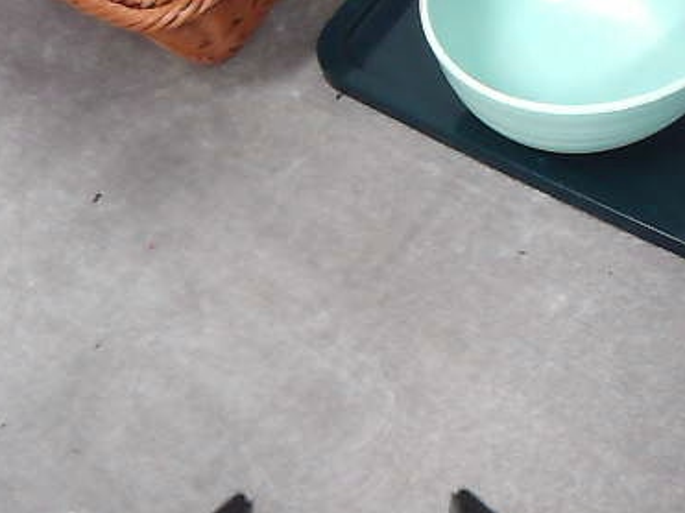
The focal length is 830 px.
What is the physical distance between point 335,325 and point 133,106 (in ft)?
0.544

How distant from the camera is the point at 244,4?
1.303 ft

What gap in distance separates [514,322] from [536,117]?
0.250 ft

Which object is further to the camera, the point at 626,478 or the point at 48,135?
the point at 48,135

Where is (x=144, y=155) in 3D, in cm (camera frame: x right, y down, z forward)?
(-9.4, -4.7, 40.0)

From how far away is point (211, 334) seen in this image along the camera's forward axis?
343 millimetres

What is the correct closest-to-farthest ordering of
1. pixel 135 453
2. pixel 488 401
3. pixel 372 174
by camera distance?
pixel 488 401 < pixel 135 453 < pixel 372 174

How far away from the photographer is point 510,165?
0.347 metres

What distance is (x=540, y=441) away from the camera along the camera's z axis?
29.1 centimetres

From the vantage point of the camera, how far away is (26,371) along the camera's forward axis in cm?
35.5

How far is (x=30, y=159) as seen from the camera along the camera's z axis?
1.364 feet

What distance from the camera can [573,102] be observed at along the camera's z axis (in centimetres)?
35.6

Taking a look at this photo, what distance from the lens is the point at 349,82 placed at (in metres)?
0.388

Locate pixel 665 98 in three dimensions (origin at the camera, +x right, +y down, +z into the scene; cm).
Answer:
(11.0, -5.3, 28.8)

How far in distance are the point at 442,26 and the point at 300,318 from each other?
0.127m

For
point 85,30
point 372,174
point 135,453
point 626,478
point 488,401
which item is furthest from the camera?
point 85,30

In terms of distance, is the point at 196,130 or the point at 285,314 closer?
the point at 285,314

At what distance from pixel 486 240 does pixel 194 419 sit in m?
0.137

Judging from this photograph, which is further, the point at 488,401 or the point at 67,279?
the point at 67,279

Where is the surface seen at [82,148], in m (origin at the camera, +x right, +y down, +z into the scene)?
(-0.126, -0.052, 0.411)

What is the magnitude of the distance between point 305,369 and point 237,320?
3.9cm

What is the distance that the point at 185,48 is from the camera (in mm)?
402

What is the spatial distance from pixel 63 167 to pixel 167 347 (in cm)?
12.0
